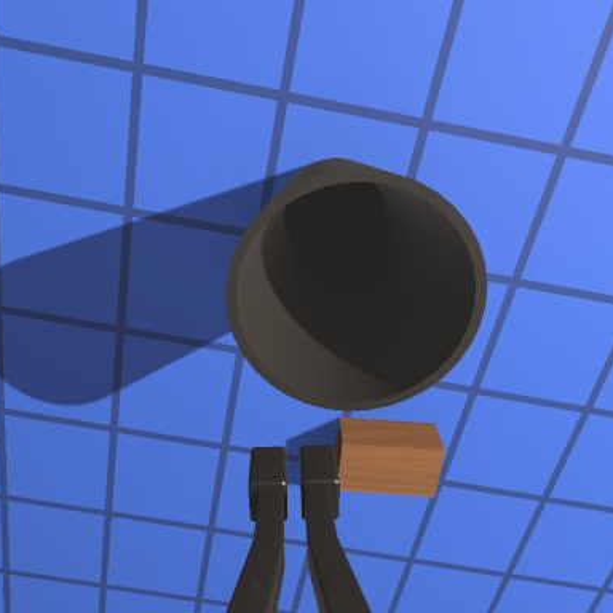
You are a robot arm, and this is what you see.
Question: What planar nudge makes the fingers point straight at the point at x=58, y=554?
1: left by 13.2 centimetres / down by 16.0 centimetres
2: left by 13.2 centimetres / up by 16.0 centimetres
3: right by 13.2 centimetres / down by 16.0 centimetres
4: right by 13.2 centimetres / up by 16.0 centimetres
Answer: 1

Question: How far apart sideways are the gripper tips and the cup located at x=355, y=288, and in what direction?
1: right by 2.7 centimetres
2: left by 2.7 centimetres
Answer: 1

Question: sideways offset the block located at x=388, y=457 vs gripper
1: right by 4.7 centimetres
2: left by 4.7 centimetres
Answer: 1

Question: Sideways and up-down adjustment to point the claw at the point at x=391, y=72?
1: right by 4.0 centimetres / up by 9.6 centimetres
2: left by 4.0 centimetres / down by 9.6 centimetres
3: right by 4.0 centimetres / down by 9.6 centimetres
4: left by 4.0 centimetres / up by 9.6 centimetres
Answer: 1

Question: How far ahead of the fingertips is the cup located at x=355, y=288, measured along the gripper's pointing direction?
1: 8.8 centimetres
2: 15.8 centimetres
Answer: 1

